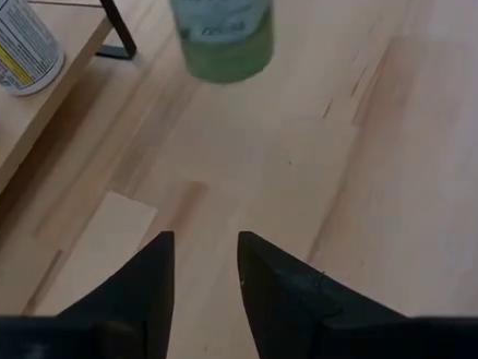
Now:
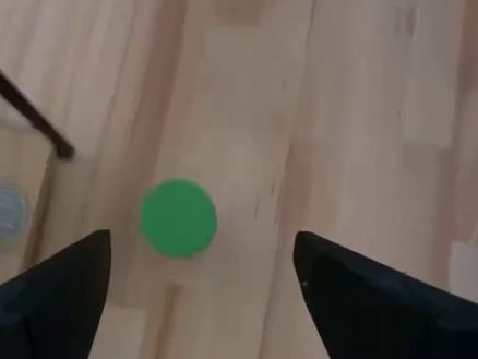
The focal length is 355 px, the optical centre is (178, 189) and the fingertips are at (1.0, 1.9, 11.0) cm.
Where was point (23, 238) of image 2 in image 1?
[47, 89]
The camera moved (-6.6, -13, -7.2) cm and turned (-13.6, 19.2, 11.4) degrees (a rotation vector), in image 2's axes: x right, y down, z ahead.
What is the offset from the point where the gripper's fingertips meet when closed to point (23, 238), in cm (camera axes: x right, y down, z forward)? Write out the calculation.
Match in image 1: (47, 89)
Lens distortion: small
Without the rotation = (47, 89) rotated by (13.6, -19.2, -11.4) degrees = (-176, 5)
Disparity in y = 5 - 238 = -233 px
Pixels from centre = 5 - 189 = -184 px
Depth = (focal length × move down - pixels from centre × move ahead) / disparity = (355 × (-13) - (-184) × (-7.2)) / (-233) = (-4615 - 1324.8) / (-233) = -5939.8 / (-233) = 25.5 cm
Right of the camera = (x - centre x) × depth / focal length = (23 - 178) × 25.5 / 355 = -11.1 cm
Down from the camera = (y - centre y) × depth / focal length = (238 - 189) × 25.5 / 355 = 3.5 cm
Offset = (right, down, depth) - fingertips = (-11.1, 3.5, 25.5) - (1.0, 1.9, 11.0) = (-12.1, 1.6, 14.5) cm
Would the fingertips close on that exact spot? no
